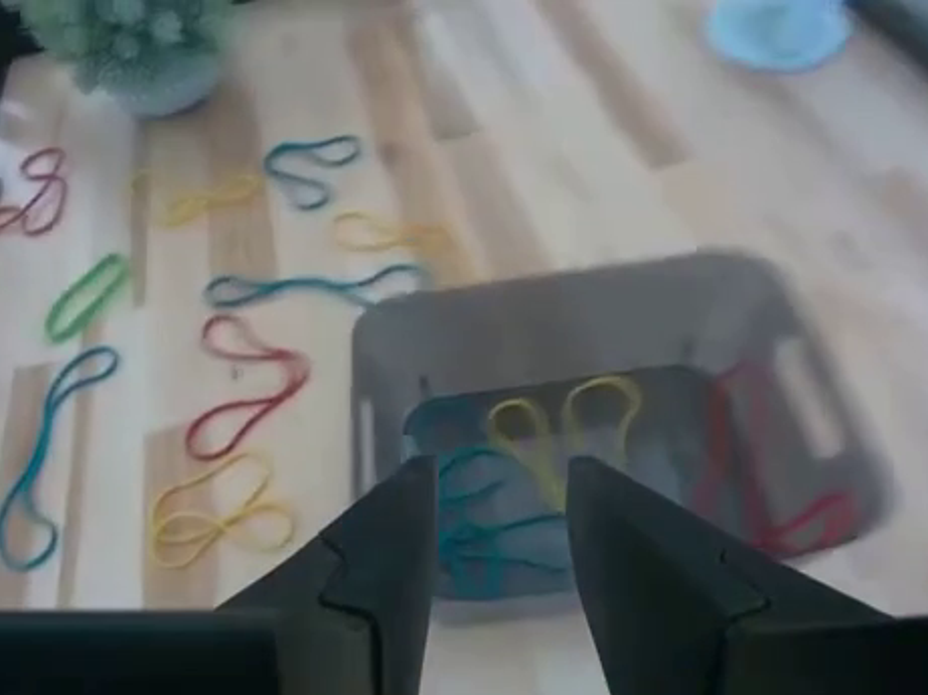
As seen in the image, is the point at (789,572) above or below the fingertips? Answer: In the image, the point at (789,572) is below the fingertips.
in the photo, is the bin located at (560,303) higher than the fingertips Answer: Yes.
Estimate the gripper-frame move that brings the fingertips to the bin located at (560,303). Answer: Move the gripper 0.046 m right, 0.026 m down and 0.211 m forward.
